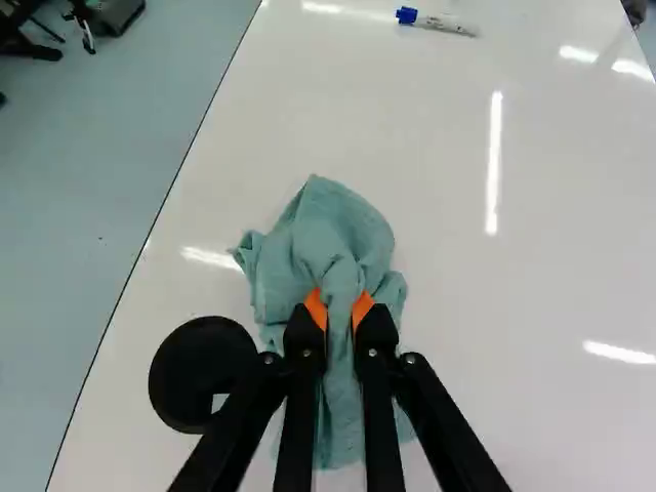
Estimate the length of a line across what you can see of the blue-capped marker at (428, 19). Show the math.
Physical size ~ 12.2 cm
Edge pixels: (395, 13), (477, 30)
Size in pixels = sqrt((477 - 395)**2 + (30 - 13)**2) = 84 px
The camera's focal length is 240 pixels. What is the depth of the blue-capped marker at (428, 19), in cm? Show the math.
Distance = focal length * physical size / size in pixels = 240 * 12.2 / 84 = 34.9 cm
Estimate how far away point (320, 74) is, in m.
0.314
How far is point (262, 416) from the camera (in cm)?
11.4
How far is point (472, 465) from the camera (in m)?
0.080
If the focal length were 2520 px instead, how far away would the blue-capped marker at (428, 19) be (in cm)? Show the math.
Distance = focal length * physical size / size in pixels = 2520 * 12.2 / 84 = 366.0 cm
